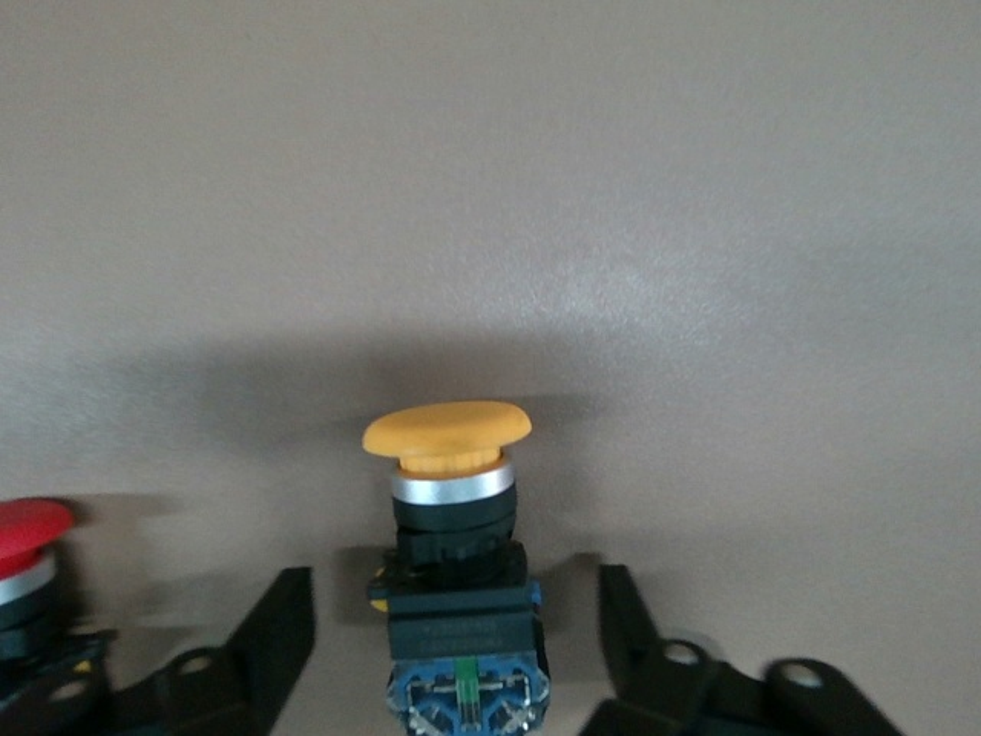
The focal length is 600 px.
Which piece, left or right, would the red-capped button at pixel [32, 522] land in if the picture were sliced top to bottom at a point between the yellow button at pixel [437, 440] and the red-capped button at pixel [32, 522]? -> left
To push the yellow button at pixel [437, 440] toward the red-capped button at pixel [32, 522], which side of the yellow button at pixel [437, 440] does my hand go on, right or left, from the camera's view? -> right
